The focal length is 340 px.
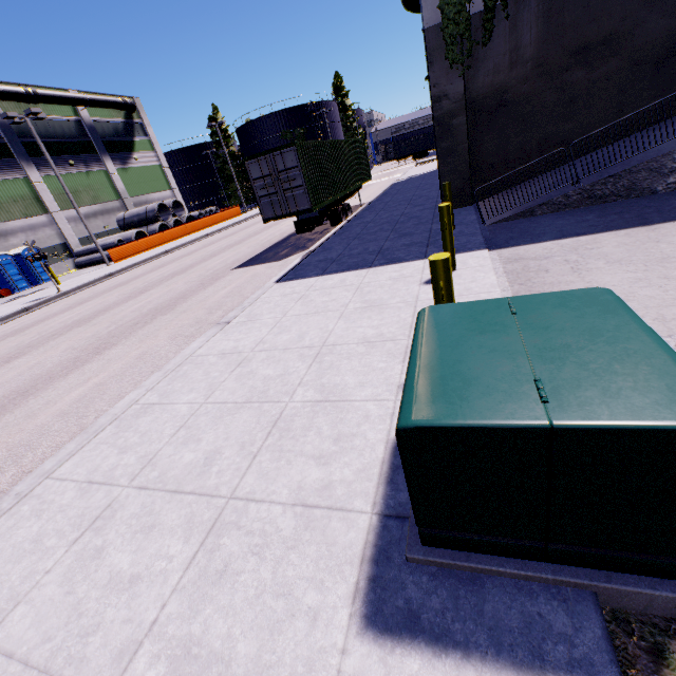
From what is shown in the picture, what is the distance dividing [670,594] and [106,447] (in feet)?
16.3

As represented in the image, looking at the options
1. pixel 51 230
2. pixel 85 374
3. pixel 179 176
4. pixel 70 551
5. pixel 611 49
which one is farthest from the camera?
pixel 179 176

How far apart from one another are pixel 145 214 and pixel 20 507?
3680cm

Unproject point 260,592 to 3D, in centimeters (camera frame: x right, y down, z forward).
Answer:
(-49, 161, 214)

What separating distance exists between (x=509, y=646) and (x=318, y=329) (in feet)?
14.3

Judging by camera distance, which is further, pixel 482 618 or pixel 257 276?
pixel 257 276

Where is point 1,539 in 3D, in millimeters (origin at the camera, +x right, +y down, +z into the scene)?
(-3105, 1857, 3119)

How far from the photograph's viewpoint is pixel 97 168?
34531mm

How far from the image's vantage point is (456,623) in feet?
5.77

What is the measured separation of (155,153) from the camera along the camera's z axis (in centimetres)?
4144

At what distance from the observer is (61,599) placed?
2.44 metres

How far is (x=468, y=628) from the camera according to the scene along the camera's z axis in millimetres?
1729

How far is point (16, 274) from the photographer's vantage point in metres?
26.0

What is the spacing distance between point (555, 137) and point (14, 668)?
46.8ft

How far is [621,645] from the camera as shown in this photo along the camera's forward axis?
1645 mm

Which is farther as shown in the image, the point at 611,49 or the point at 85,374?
the point at 611,49

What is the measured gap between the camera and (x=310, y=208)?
1284cm

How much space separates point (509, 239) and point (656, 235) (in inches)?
92.2

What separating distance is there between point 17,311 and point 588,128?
24210mm

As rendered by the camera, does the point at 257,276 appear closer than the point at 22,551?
No

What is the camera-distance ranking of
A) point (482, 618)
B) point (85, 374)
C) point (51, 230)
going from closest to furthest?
point (482, 618), point (85, 374), point (51, 230)

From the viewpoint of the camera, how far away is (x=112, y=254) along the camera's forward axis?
2561 centimetres

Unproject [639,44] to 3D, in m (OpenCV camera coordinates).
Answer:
(7.84, -7.62, 8.79)
